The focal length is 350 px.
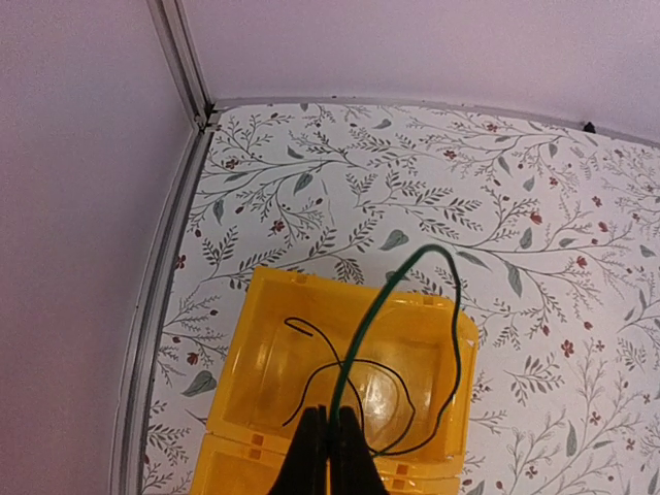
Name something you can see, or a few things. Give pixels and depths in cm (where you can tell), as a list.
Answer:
- thin black wire [307,332]
- single green wire [387,294]
- yellow bin [263,299]: 24.3 cm

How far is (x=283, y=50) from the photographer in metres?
0.407

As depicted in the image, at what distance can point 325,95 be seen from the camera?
18.56 inches

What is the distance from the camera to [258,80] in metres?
0.452

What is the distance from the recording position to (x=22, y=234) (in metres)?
0.190

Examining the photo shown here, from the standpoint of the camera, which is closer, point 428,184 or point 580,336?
point 580,336

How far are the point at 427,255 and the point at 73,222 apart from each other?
33.0 cm

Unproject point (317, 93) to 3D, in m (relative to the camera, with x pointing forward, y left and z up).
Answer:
(0.470, 0.014, 0.212)

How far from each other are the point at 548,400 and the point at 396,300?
0.625ft

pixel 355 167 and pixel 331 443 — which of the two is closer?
pixel 331 443

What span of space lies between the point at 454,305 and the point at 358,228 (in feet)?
0.469

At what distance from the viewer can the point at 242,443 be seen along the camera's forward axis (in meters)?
0.186

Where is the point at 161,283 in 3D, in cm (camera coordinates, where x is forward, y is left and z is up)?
(33.9, 17.3, -4.2)

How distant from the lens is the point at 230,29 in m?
0.378

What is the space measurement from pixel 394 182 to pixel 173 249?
25.1cm

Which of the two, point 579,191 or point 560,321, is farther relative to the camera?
point 579,191

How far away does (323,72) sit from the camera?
439 mm

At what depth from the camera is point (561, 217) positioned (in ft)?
1.153
